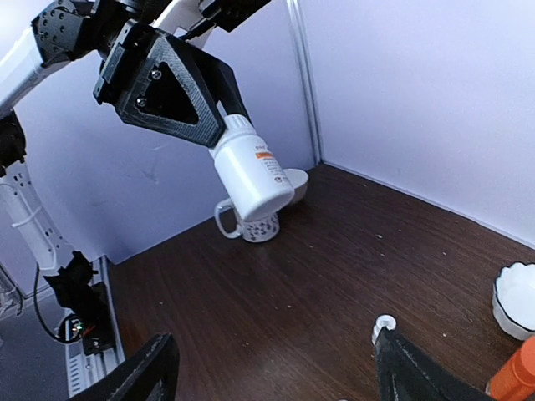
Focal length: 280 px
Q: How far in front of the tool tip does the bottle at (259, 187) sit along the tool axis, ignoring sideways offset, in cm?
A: 7
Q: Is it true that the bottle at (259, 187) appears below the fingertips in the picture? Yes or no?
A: no
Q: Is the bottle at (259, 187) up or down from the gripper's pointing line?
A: up
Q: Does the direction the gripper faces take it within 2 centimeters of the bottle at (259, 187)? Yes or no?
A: no
